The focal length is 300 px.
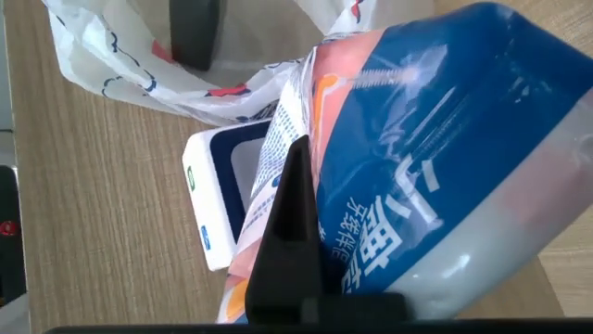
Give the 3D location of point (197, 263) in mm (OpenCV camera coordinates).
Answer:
(-75, 73, 231)

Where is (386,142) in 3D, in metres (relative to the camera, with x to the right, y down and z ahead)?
(0.017, -0.005, 0.056)

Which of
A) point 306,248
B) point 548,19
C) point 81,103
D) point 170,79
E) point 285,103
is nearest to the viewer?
point 306,248

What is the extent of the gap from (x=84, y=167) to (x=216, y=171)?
0.11 metres

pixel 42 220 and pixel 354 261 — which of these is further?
pixel 42 220

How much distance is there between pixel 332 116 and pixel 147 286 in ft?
0.69

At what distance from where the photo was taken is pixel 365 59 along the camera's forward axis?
61 mm

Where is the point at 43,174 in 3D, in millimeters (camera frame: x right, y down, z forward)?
(-181, 4, 215)

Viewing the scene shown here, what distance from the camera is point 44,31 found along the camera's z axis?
0.24 m

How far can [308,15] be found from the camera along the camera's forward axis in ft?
1.03

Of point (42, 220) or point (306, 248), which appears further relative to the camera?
point (42, 220)

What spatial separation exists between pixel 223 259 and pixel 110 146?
0.434 ft

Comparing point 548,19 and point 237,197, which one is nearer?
point 237,197

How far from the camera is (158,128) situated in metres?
0.25

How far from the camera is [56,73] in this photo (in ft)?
0.78

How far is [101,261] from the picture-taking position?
211 millimetres

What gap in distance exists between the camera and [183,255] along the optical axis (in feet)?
0.75

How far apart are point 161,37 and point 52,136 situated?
0.406ft

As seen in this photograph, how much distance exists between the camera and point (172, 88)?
0.603ft

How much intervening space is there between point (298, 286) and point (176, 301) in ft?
0.61

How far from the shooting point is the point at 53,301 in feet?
0.64

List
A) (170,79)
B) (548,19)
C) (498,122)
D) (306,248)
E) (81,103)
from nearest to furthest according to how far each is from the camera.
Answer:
(498,122) → (306,248) → (170,79) → (81,103) → (548,19)

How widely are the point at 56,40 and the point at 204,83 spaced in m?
0.11
